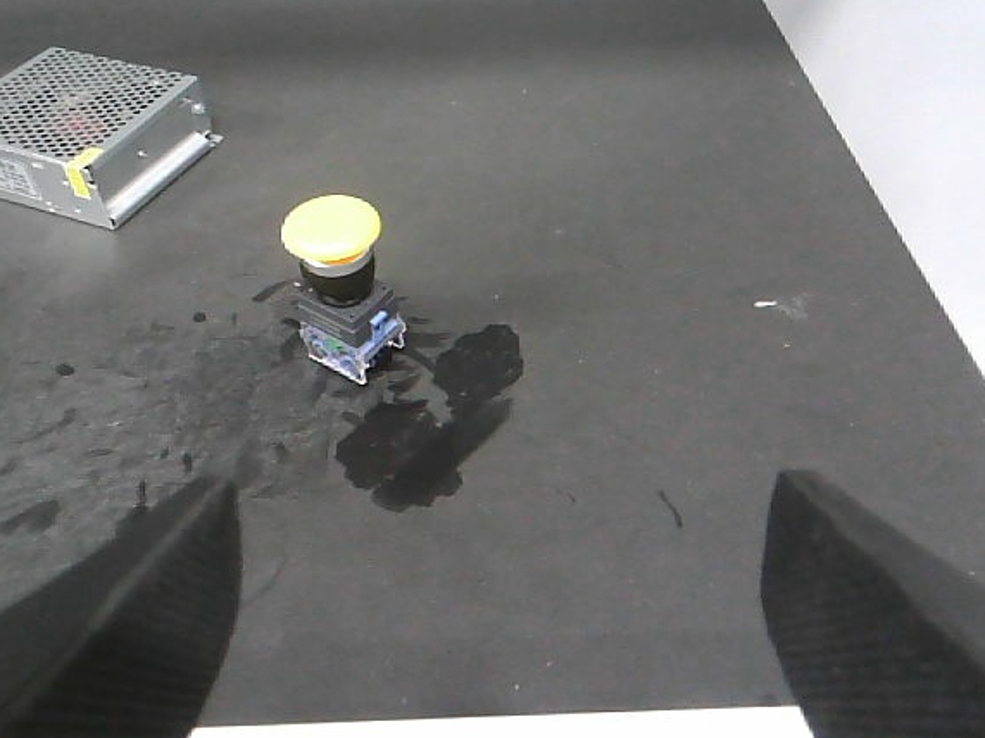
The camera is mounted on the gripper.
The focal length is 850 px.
The breadth of the yellow-capped push-button switch seen at [330, 230] is about 3.9 cm.
The range from the camera to the yellow-capped push-button switch seen at [330, 230] is 34.2 cm.
